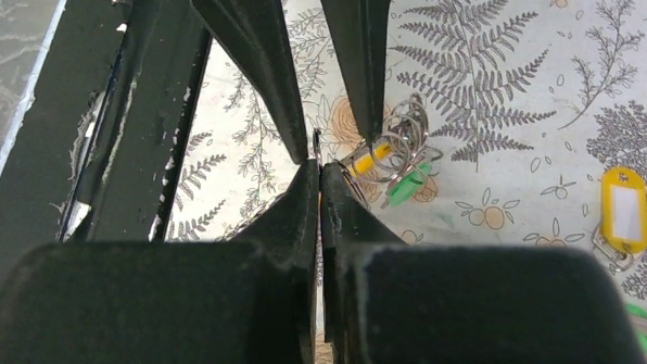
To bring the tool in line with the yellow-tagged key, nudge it right.
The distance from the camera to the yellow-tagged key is 235 millimeters.
